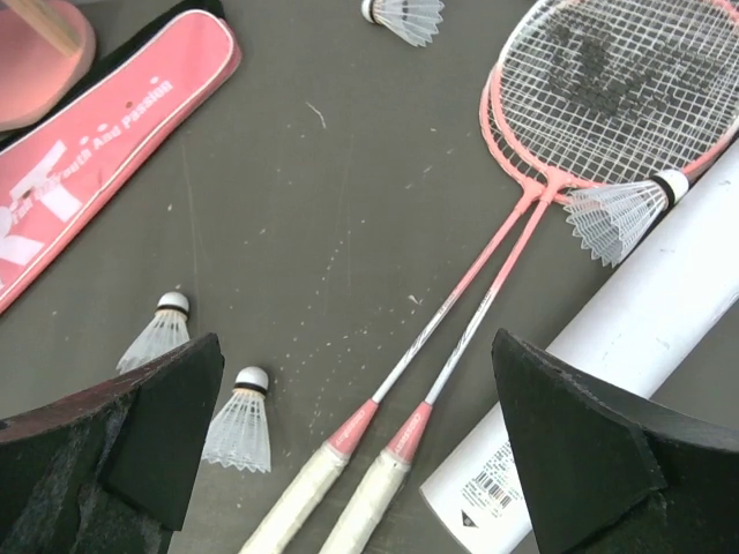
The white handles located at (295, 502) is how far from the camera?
33cm.

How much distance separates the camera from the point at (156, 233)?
46cm.

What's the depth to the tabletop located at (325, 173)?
43cm.

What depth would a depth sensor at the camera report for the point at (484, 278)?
37cm.

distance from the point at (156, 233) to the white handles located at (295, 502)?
29cm.

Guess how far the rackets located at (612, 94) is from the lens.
38cm.

